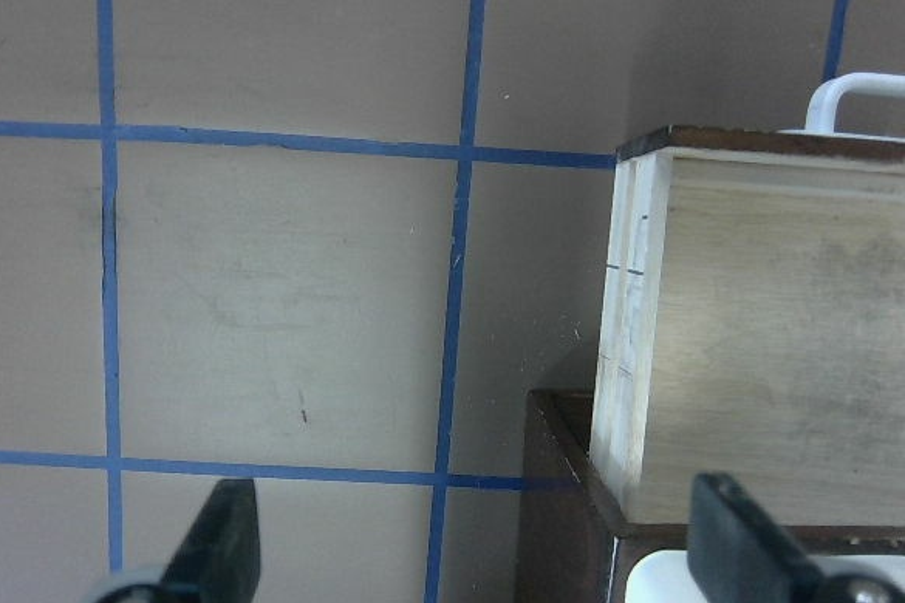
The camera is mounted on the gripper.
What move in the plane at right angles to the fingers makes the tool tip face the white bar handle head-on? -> 0.194 meters to the right, then 0.104 meters up
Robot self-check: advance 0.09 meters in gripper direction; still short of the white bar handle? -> Yes
